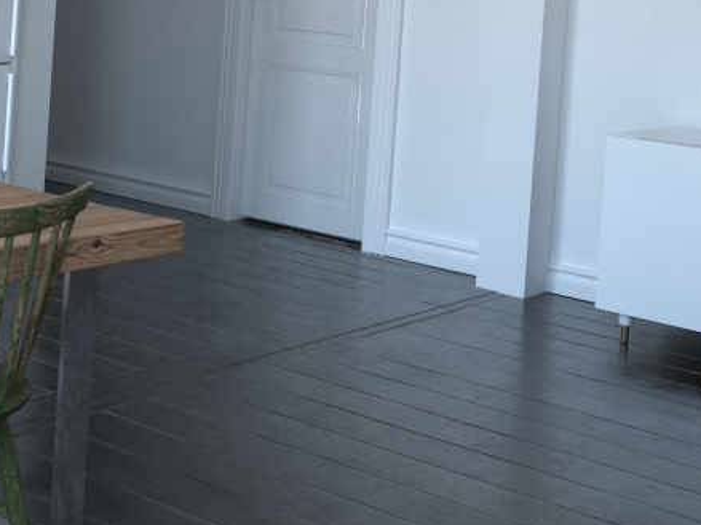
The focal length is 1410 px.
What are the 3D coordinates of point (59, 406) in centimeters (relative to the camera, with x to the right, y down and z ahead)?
(-59, 29, 298)

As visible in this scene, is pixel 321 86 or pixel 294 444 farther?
pixel 321 86

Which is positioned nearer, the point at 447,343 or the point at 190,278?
the point at 447,343

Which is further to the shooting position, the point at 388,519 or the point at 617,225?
the point at 617,225

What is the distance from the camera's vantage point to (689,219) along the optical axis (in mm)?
4814

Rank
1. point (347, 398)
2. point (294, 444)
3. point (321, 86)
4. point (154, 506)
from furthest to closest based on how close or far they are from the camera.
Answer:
1. point (321, 86)
2. point (347, 398)
3. point (294, 444)
4. point (154, 506)

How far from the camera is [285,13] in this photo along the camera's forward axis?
21.5ft

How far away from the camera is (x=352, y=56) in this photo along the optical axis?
20.8 feet

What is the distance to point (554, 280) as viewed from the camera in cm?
578

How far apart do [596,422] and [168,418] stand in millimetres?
1229

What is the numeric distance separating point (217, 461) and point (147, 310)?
1.48 metres

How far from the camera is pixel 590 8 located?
553cm

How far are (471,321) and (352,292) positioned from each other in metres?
0.54

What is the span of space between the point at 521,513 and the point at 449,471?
0.29m

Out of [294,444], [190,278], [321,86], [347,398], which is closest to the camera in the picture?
[294,444]

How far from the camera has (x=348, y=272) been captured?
19.4 feet

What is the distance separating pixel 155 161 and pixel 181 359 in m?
2.73

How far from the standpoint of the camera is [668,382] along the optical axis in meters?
4.69

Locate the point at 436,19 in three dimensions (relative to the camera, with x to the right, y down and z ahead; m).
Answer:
(0.37, -1.03, 5.97)

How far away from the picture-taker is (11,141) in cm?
525

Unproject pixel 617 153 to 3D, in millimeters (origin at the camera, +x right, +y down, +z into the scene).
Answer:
(931, -376, 4938)

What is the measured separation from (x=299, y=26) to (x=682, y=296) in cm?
244

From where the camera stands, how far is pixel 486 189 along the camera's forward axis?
18.7 feet
